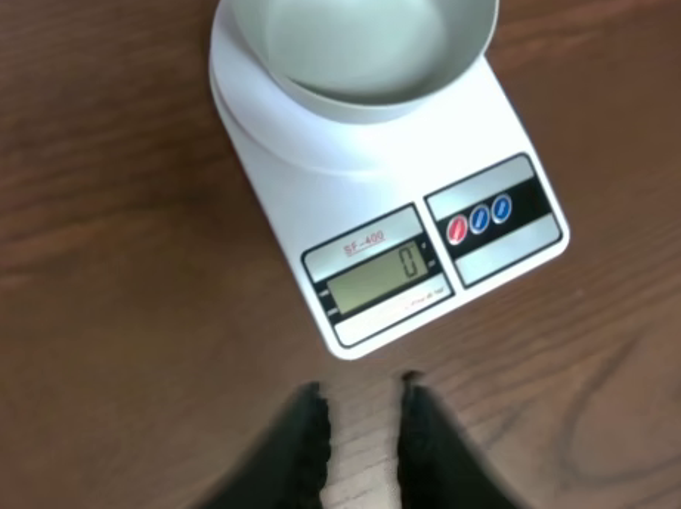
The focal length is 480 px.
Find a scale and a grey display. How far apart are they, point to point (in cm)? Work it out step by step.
Scale: at (378, 199), depth ≈ 25.5 cm
Grey display: at (378, 273), depth ≈ 25.3 cm
Difference in the image plane ≈ 3.9 cm
Depth difference = 25.5 − 25.3 = 0.2 cm
Straight-line distance = √(difference in the image plane² + depth difference²) = √(3.9² + 0.2²) = 3.9 cm
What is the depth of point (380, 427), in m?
0.257
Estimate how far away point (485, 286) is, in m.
0.263
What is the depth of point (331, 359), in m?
0.260
